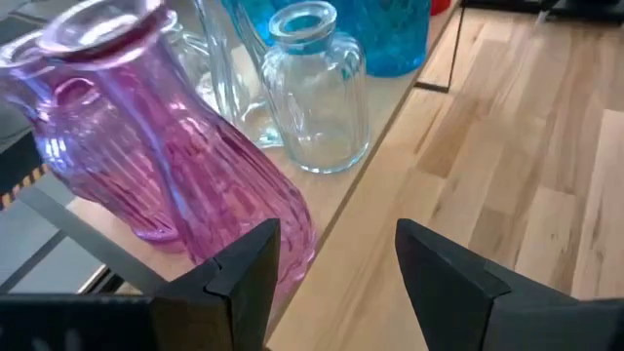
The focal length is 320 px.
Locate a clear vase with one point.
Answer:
(312, 97)

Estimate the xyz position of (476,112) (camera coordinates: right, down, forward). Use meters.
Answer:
(0.216, -0.087, 0.418)

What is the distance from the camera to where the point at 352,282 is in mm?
318

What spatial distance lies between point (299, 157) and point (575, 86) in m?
0.42

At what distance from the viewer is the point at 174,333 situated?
0.127ft

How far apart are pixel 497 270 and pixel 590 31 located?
59.9cm

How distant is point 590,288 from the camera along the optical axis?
0.901 ft

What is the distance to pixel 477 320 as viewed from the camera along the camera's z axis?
0.06 metres

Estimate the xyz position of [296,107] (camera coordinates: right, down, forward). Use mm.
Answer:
(-10, -42, 188)

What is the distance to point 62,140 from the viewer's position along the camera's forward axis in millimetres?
141

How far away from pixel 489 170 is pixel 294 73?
0.29 meters

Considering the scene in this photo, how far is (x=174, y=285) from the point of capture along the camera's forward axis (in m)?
0.06

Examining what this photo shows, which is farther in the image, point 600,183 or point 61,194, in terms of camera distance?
point 600,183

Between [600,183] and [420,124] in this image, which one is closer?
[600,183]

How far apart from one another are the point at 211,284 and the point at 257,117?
0.711 feet

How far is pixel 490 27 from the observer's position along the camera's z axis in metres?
0.52

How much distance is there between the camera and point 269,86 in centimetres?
18.3

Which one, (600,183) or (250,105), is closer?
(250,105)
